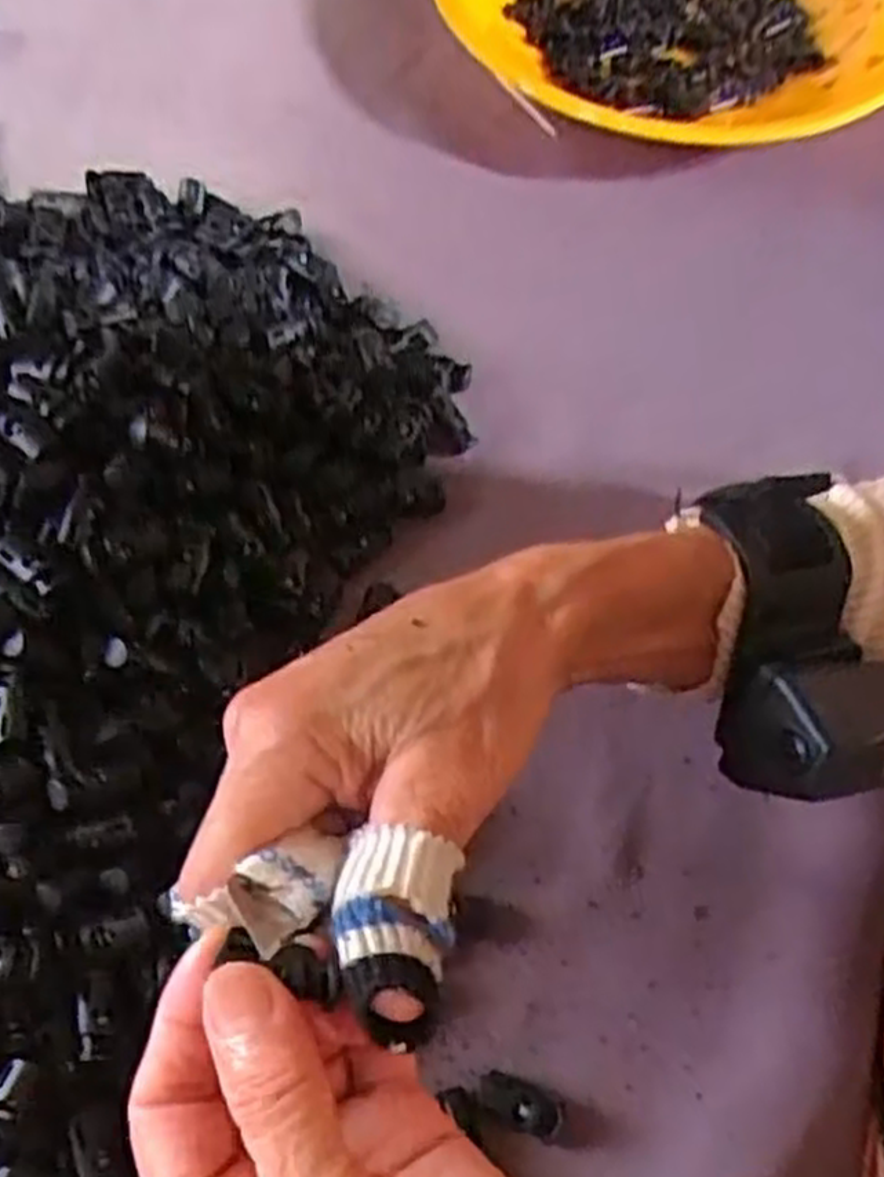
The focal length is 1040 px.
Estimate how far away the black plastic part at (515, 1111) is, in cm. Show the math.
Endpoints: (476, 1093), (565, 1119)
Physical span ≈ 2.9 cm
Span in the image = √((565 − 476)² + (1119 − 1093)²) = 93 px
Distance from the camera = focal length × physical span / span in the image = 1040 × 2.9 / 93 = 32.4 cm
